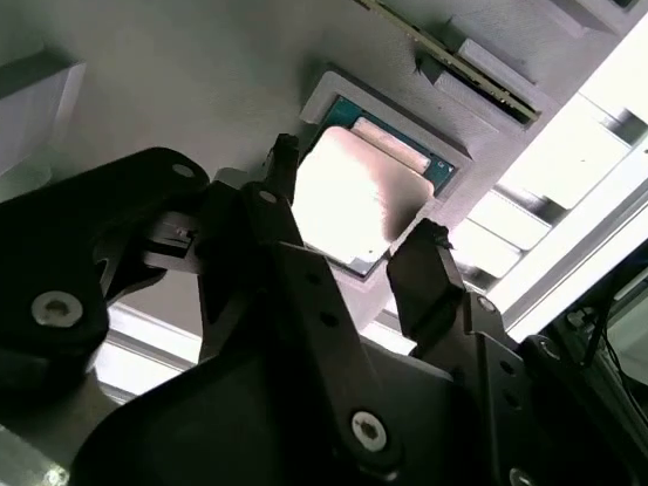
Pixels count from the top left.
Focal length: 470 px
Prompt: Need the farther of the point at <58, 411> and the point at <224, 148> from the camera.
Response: The point at <224, 148>

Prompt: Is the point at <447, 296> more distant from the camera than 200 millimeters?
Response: No

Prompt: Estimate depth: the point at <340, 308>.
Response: 83 millimeters

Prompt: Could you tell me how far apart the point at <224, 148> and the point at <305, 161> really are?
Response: 33 millimeters

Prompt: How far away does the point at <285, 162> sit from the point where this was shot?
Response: 130 millimeters

